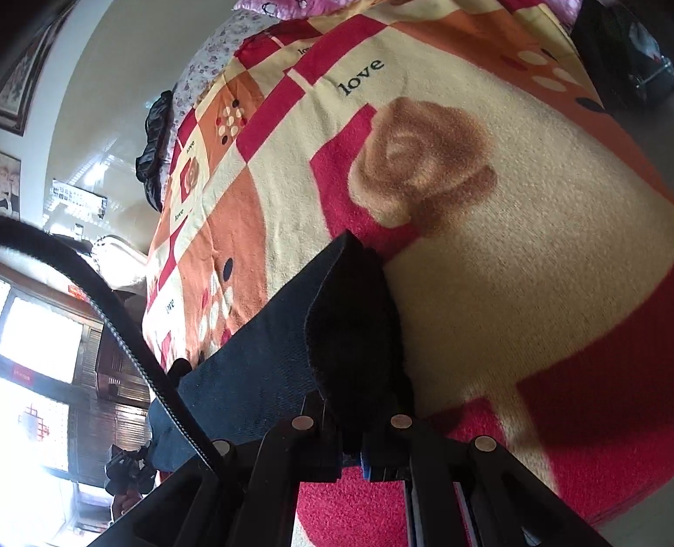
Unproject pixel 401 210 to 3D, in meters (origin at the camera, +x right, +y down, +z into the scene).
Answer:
(0.036, -0.037, 0.149)

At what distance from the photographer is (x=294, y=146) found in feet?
0.90

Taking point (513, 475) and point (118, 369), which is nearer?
point (513, 475)

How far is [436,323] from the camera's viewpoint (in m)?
0.11

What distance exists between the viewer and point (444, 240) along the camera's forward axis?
122mm

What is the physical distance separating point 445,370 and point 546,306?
0.05 metres

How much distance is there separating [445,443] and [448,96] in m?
0.21

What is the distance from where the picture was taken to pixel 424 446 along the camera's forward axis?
2.39 inches

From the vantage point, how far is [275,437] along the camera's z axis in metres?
0.07

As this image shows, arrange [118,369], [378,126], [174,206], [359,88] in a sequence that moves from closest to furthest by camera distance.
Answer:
[378,126], [359,88], [174,206], [118,369]

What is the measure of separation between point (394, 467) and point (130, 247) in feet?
6.19

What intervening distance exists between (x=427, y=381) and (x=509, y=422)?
0.04 m

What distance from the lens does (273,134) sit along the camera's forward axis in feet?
0.99

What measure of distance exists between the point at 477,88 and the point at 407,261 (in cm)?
14.0

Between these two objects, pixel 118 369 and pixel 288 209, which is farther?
pixel 118 369

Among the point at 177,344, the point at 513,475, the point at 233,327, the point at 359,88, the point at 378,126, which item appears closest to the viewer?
the point at 513,475

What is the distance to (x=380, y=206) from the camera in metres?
0.16

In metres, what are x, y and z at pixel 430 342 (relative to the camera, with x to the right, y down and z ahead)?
(0.041, 0.029, 0.109)

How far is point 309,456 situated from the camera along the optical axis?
0.215 ft

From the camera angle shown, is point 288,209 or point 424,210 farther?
point 288,209

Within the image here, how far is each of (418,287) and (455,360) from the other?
4.0 cm

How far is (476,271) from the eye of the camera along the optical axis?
0.10m

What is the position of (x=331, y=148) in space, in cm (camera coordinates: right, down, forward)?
(-0.6, -11.7, 23.3)
